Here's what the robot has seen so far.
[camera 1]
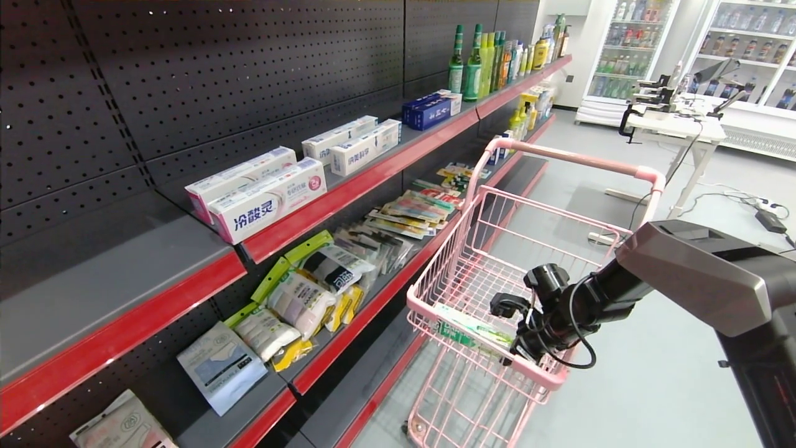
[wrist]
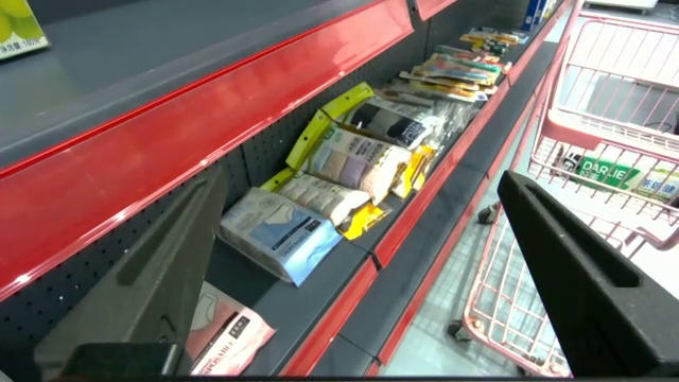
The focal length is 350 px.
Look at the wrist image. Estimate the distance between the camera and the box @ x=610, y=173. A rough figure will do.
~52 cm
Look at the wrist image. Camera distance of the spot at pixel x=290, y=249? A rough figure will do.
~52 cm
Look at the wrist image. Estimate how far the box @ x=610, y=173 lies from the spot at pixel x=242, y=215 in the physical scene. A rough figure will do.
~59 cm
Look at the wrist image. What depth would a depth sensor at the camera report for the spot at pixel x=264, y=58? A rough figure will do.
~19 cm
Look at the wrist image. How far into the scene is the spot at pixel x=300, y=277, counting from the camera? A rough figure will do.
~52 cm
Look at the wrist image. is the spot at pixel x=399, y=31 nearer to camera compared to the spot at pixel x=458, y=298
yes
